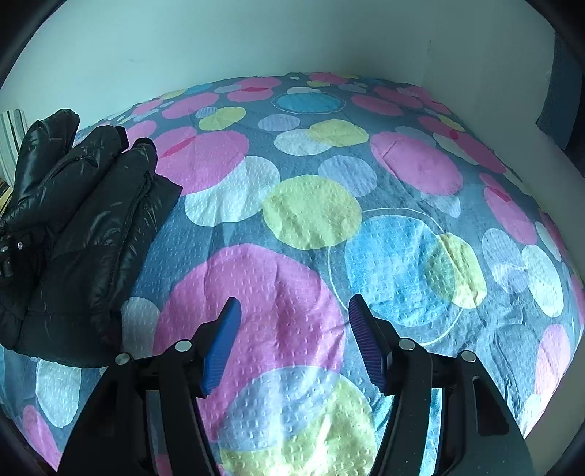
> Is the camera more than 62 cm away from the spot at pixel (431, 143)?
no
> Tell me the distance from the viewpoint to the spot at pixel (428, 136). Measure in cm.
36.0 cm
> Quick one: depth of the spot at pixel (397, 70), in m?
0.604 m
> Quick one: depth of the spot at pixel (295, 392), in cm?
12.3 cm
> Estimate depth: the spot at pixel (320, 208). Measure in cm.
22.6 cm
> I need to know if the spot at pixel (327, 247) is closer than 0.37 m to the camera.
yes
